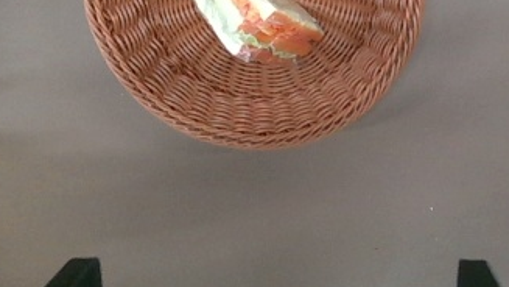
Q1. Determine whether the gripper is lined up with the sandwich near 257,21 to a tolerance of 3 cm.
A1. No

Q2. Looking at this photo, what's the depth of the sandwich near 257,21 in centimeters? Reply in plain English.
A2. Estimated at 45.0 cm.

